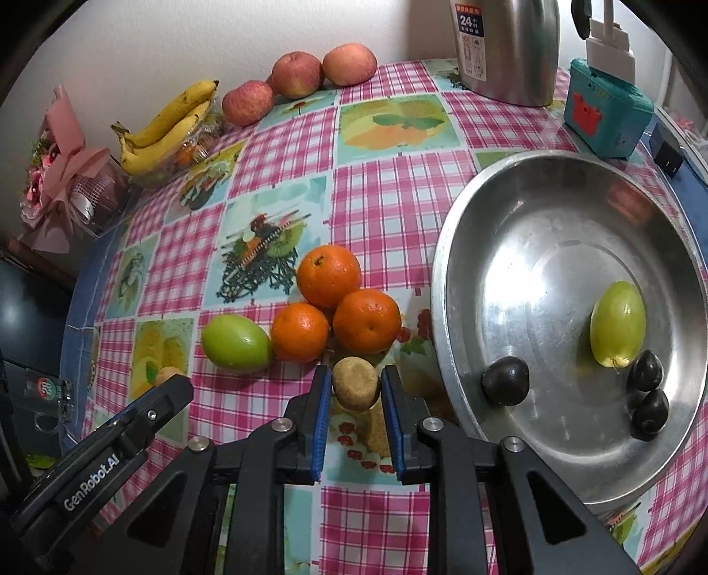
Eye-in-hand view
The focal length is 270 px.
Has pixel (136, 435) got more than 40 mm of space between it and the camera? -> Yes
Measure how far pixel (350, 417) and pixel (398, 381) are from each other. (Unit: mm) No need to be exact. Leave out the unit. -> 65
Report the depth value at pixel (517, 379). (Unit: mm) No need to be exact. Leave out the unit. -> 117
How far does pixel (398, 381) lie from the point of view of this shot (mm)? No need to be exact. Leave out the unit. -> 104
